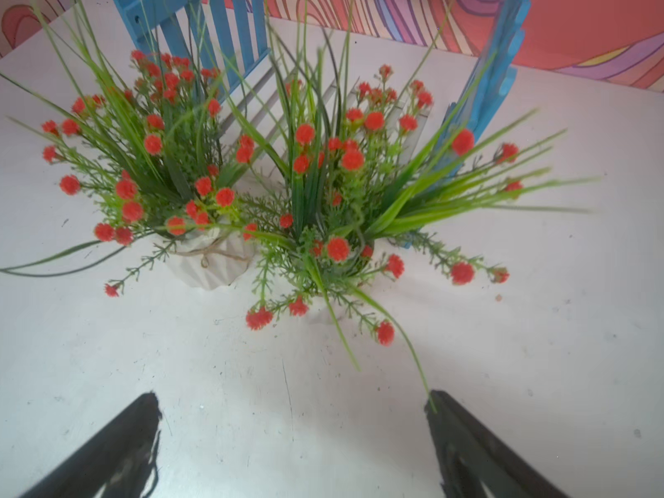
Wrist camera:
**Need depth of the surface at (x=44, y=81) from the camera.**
roughly 38.3cm

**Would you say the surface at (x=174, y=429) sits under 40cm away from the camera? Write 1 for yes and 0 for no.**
1

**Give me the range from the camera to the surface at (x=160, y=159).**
roughly 15.8cm

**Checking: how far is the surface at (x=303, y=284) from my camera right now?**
roughly 16.8cm

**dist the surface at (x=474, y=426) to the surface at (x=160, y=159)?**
roughly 18.7cm

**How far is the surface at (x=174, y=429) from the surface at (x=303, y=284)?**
roughly 17.0cm

